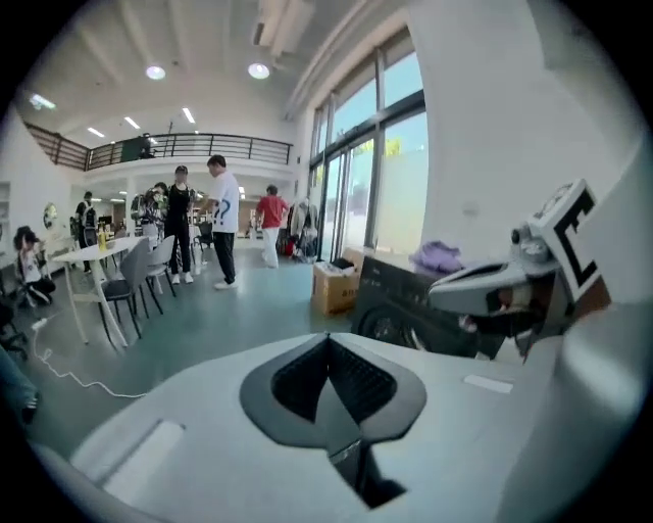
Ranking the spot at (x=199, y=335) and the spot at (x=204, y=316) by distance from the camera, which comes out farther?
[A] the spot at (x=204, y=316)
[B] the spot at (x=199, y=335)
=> A
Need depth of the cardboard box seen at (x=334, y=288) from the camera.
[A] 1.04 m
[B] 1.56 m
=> B
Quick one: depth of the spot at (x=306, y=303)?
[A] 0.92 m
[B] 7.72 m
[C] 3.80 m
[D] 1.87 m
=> D
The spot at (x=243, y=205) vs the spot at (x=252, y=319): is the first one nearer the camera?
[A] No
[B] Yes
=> A
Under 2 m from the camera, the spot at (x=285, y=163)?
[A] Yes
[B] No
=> B
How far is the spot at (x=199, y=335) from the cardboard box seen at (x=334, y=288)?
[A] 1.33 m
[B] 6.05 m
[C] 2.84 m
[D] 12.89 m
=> A
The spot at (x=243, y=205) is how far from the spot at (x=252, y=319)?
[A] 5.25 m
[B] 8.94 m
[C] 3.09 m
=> A
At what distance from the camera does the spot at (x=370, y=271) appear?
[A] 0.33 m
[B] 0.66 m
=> B
